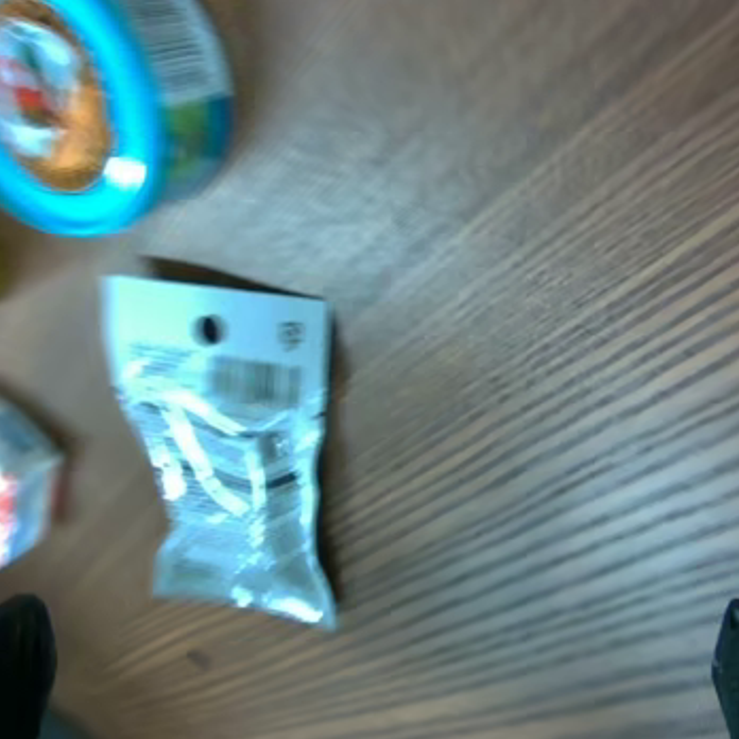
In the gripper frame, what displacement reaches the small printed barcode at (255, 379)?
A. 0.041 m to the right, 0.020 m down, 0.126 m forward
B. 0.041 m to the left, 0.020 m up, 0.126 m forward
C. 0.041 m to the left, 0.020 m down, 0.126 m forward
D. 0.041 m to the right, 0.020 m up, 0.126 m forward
C. 0.041 m to the left, 0.020 m down, 0.126 m forward
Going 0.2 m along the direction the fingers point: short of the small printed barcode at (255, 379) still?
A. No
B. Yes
A. No
